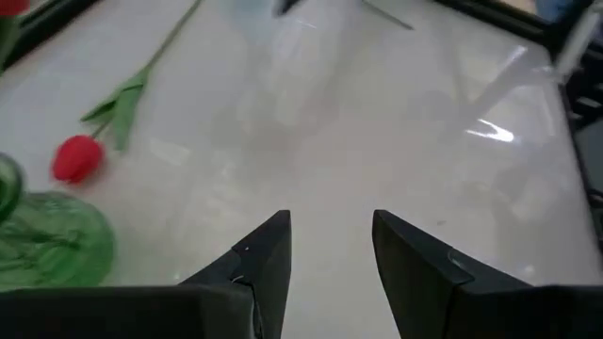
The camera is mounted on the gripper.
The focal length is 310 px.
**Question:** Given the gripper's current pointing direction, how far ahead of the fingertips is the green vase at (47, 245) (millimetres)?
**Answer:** 60 mm.

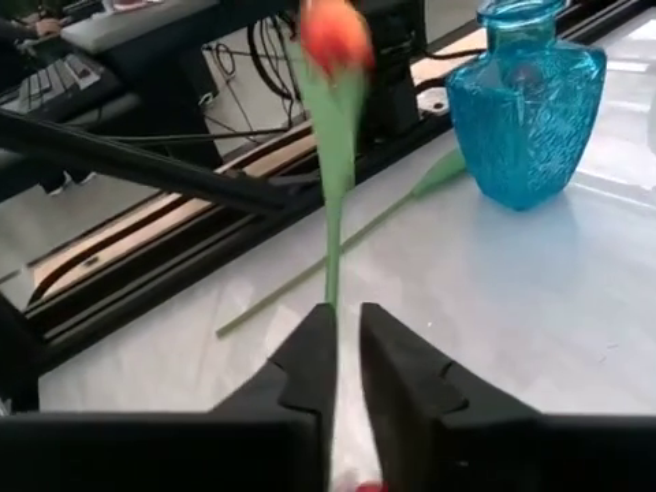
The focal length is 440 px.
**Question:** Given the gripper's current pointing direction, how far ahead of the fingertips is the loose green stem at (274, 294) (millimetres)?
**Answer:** 184 mm.

